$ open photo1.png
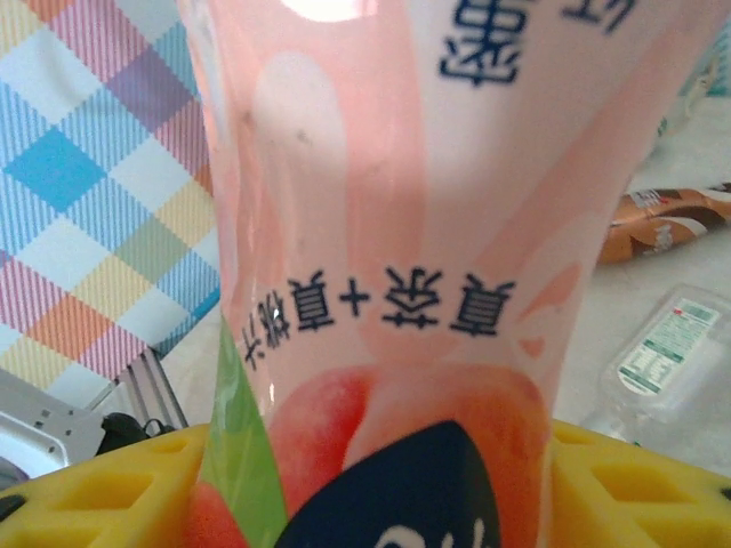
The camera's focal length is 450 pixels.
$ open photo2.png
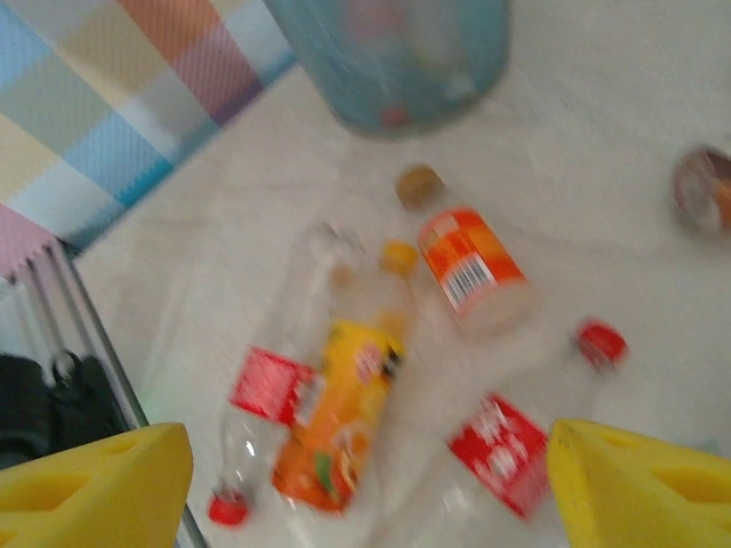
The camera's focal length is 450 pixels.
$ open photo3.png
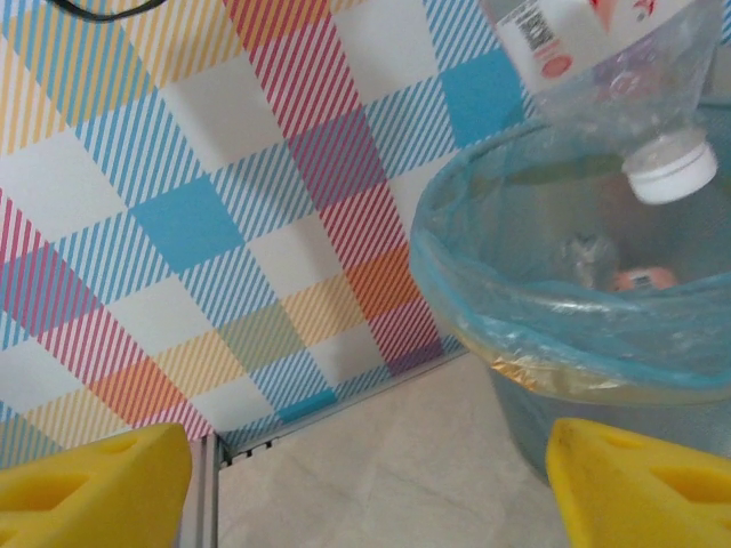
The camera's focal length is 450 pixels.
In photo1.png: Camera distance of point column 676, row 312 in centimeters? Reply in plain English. Seen from the camera, point column 676, row 312 lies at a depth of 32 centimeters.
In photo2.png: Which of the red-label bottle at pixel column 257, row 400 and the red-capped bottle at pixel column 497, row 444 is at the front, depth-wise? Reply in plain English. From the camera's viewpoint, the closer of the red-label bottle at pixel column 257, row 400 and the red-capped bottle at pixel column 497, row 444 is the red-capped bottle.
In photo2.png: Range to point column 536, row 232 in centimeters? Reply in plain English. The depth of point column 536, row 232 is 38 centimeters.
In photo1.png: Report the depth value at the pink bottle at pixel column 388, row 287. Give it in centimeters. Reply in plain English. Measured from the camera, the pink bottle at pixel column 388, row 287 is 5 centimeters away.
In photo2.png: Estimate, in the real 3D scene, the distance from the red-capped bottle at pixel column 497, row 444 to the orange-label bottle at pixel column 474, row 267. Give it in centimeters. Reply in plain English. distance from the red-capped bottle at pixel column 497, row 444 to the orange-label bottle at pixel column 474, row 267 is roughly 12 centimeters
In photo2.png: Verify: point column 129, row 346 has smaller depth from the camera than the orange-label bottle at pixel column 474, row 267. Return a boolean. false
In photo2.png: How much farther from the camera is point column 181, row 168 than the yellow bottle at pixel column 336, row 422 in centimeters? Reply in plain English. The difference in camera distance, point column 181, row 168 minus the yellow bottle at pixel column 336, row 422, is 28 centimeters.
